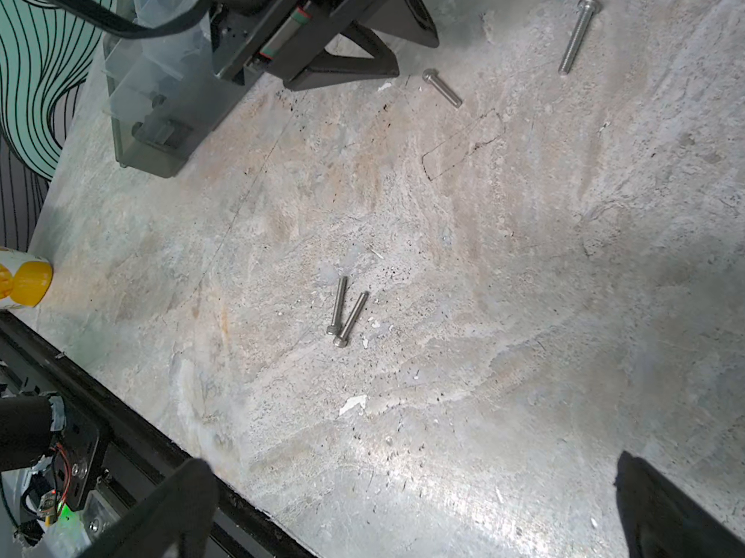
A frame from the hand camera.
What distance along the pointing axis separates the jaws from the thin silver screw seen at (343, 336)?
The axial distance from the jaws to the thin silver screw seen at (343, 336) is 146 mm.
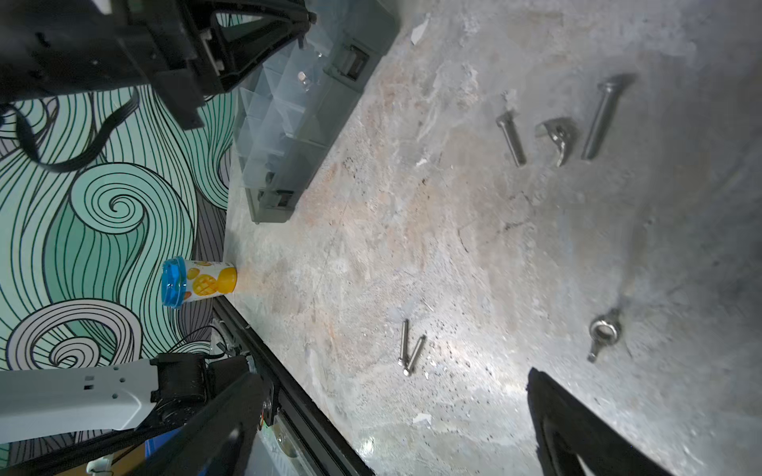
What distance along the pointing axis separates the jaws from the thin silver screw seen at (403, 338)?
The axial distance from the jaws to the thin silver screw seen at (403, 338) is 112 mm.
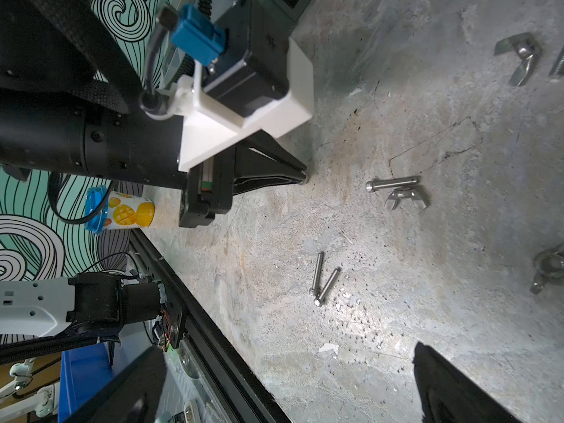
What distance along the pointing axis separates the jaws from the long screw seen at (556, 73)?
The axial distance from the jaws to the long screw seen at (556, 73) is 82 mm.
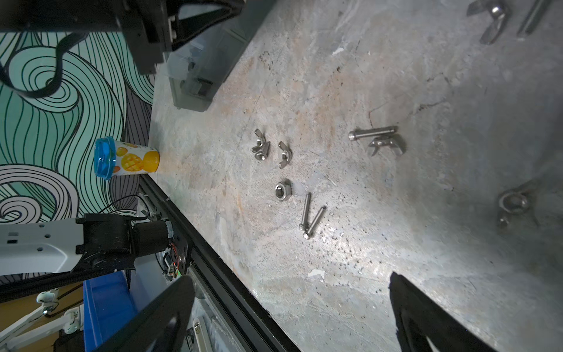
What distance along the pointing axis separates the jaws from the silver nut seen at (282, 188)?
The axial distance from the jaws to the silver nut seen at (282, 188) is 134 mm.
